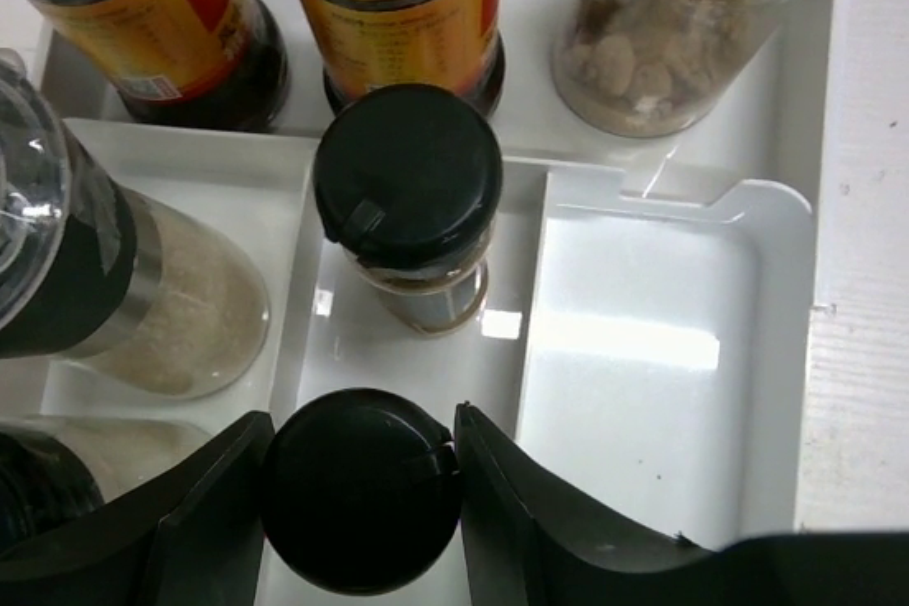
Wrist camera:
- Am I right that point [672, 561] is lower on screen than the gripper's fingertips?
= yes
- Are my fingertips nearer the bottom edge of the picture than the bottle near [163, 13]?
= yes
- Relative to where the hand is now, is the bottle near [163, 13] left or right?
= left
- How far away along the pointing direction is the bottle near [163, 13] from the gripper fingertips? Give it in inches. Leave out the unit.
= 4.1
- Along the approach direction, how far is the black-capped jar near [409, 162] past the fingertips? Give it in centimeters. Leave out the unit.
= 2.8
